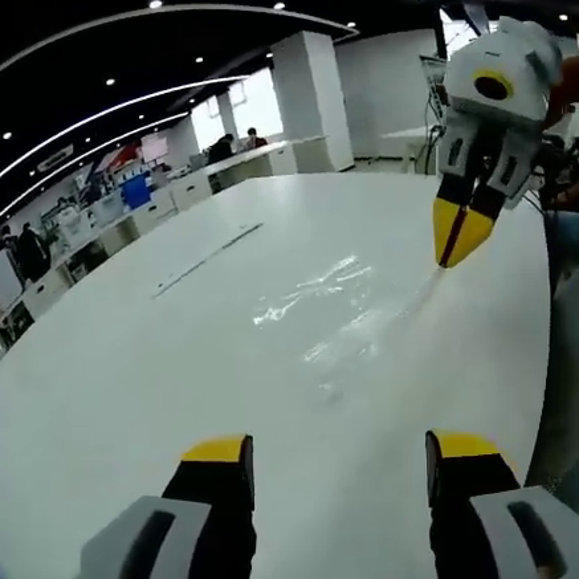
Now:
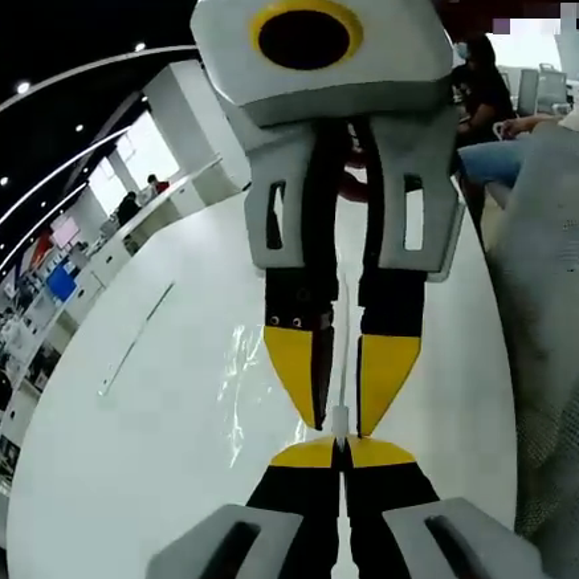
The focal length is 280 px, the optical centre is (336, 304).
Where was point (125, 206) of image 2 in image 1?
[219, 147]
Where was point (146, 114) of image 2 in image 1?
[266, 70]
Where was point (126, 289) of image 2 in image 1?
[205, 217]
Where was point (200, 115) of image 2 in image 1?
[319, 90]
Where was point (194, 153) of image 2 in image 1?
[301, 122]
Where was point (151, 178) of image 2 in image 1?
[251, 131]
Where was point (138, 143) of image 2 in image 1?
[250, 94]
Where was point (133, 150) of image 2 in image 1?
[243, 99]
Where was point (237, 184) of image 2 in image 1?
[334, 164]
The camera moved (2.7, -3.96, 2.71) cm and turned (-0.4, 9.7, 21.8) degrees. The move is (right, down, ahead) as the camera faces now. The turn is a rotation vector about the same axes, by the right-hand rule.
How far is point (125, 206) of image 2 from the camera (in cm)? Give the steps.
In image 1: (219, 147)
Lens distortion: too large to triangulate
Depth ~ 326.5 cm
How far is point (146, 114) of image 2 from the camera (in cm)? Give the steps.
In image 1: (266, 70)
Lens distortion: too large to triangulate
Depth ~ 356.8 cm
